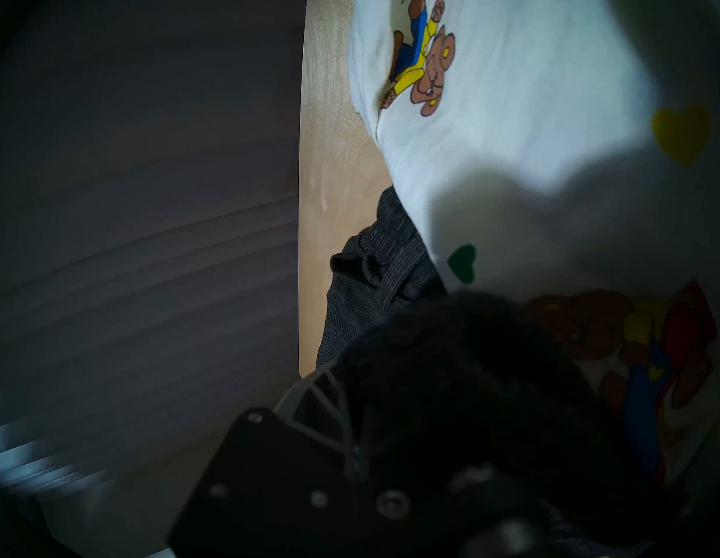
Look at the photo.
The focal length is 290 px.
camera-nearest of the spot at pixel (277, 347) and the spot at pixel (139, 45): the spot at pixel (139, 45)
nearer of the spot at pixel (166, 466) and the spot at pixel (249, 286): the spot at pixel (249, 286)
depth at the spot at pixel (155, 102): 0.52m
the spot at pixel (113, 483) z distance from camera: 1.54m
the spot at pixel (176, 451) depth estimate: 1.72m
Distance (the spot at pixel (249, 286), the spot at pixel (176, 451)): 1.57m
